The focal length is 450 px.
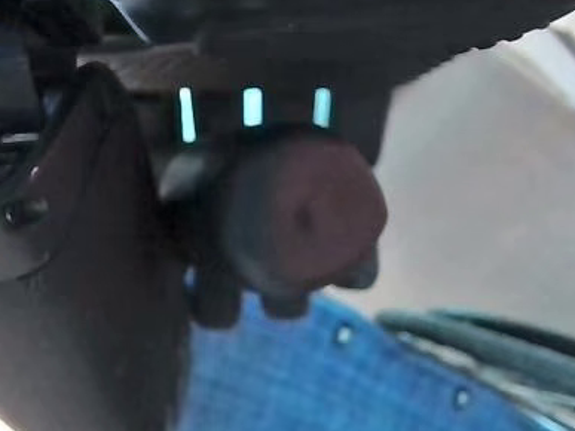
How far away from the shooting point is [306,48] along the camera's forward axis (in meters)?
0.07

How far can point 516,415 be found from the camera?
25.9 centimetres

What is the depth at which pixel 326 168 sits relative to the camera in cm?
8.5

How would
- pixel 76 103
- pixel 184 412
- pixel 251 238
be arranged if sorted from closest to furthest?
pixel 76 103 < pixel 251 238 < pixel 184 412

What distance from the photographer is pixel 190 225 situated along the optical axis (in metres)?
0.09

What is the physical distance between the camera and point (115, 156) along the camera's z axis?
6.8 centimetres

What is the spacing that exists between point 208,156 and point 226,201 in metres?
0.01

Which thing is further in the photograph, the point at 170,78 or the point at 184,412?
the point at 184,412

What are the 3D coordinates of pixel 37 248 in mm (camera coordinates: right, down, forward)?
(-32, 4, 55)

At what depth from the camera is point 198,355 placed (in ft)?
0.58

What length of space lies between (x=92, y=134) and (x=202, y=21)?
0.071 feet

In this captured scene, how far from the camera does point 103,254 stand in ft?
0.21

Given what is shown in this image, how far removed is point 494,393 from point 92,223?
25.1cm

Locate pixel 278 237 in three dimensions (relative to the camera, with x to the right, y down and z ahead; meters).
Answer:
(-0.002, 0.004, 0.082)

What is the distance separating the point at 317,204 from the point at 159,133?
0.04 metres

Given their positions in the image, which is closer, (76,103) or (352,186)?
(76,103)

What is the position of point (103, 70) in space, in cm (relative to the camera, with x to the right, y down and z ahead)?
(-2.7, -2.1, 6.5)

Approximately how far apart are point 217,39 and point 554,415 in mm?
283

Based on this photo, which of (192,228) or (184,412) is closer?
(192,228)

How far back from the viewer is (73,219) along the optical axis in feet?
0.20

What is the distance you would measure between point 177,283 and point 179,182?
0.02 metres

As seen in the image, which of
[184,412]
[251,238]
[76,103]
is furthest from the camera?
[184,412]

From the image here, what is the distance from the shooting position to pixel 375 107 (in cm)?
9.3
